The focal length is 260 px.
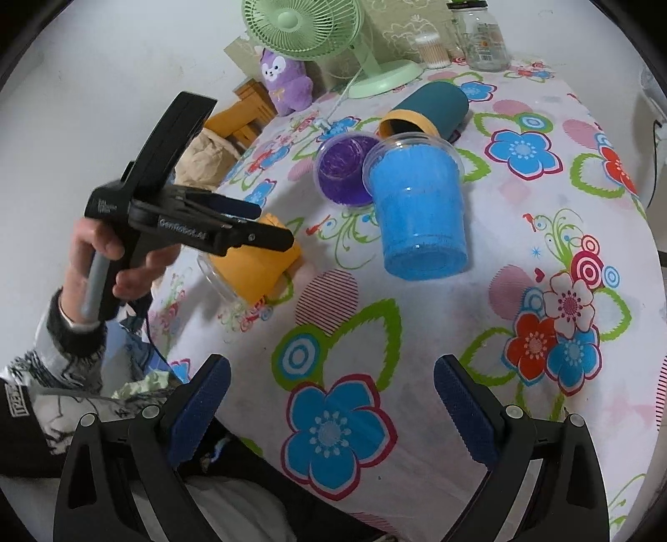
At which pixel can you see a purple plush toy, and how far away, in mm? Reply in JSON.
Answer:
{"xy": [288, 84], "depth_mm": 441}

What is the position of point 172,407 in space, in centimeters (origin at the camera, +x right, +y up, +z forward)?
(-5.3, -4.0, 6.7)

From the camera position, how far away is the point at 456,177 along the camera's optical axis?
0.438 ft

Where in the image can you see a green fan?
[316, 29]

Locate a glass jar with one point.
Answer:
(479, 37)

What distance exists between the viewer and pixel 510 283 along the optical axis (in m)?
0.128

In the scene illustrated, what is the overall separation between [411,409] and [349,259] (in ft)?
0.403

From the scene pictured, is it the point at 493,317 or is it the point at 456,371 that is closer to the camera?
the point at 456,371

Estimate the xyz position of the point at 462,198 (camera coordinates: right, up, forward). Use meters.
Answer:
(0.079, 0.053, 0.134)

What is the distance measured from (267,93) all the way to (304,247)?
1.962 ft

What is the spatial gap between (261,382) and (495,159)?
0.908 feet

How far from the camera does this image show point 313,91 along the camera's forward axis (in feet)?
1.656

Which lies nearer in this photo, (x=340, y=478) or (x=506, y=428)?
(x=506, y=428)

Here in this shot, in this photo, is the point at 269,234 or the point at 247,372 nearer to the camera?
the point at 269,234

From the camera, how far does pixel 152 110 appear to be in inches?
25.66

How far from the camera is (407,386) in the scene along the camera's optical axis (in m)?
0.136

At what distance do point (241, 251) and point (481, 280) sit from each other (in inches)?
6.74

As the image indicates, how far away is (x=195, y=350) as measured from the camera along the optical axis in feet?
0.858

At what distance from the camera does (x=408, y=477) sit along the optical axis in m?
0.108

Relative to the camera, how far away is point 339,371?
163 mm
